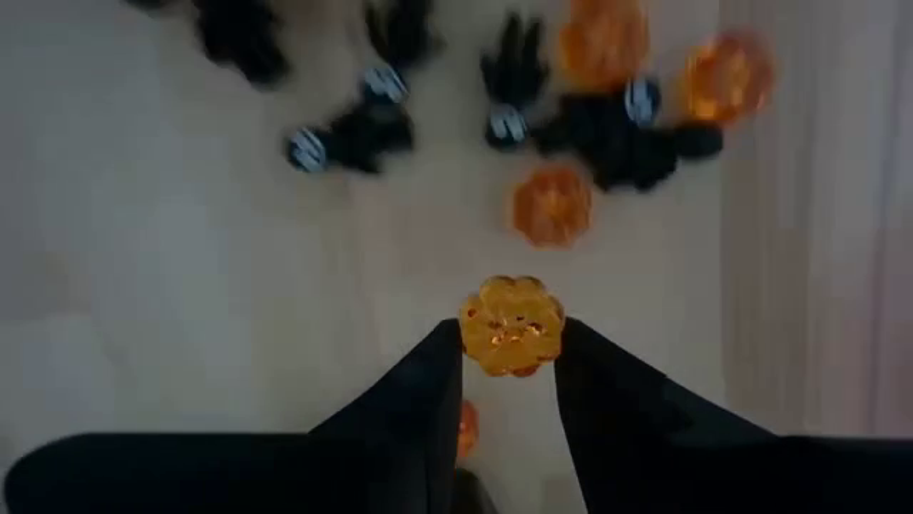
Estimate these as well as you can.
Prompt: check: width of the orange bead at (731, 66) < 4 centimetres?
Response: yes

Prompt: Range to the orange bead at (731, 66), in centimeters?
Response: roughly 12.3 centimetres

